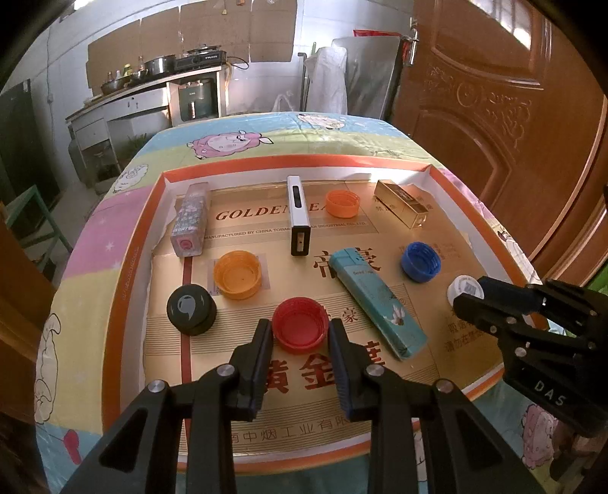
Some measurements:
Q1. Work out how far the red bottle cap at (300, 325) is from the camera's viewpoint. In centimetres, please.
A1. Approximately 12.5 cm.

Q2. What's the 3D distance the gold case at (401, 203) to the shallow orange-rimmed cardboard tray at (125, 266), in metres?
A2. Approximately 0.224 m.

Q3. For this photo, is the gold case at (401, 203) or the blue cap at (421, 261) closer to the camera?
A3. The blue cap.

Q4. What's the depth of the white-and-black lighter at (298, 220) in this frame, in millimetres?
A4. Approximately 144 mm.

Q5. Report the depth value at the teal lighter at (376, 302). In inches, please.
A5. Approximately 5.1 in.

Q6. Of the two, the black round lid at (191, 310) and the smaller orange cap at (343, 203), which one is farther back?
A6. The smaller orange cap.

